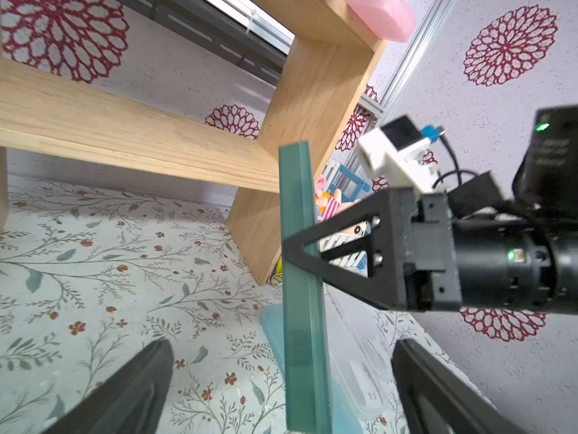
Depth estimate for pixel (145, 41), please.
approximately 18.4 in
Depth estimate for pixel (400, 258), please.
approximately 5.3 in
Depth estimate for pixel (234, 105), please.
approximately 23.8 in
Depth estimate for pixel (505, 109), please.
approximately 23.4 in
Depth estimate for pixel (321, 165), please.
approximately 15.4 in
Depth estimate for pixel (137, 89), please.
approximately 19.8 in
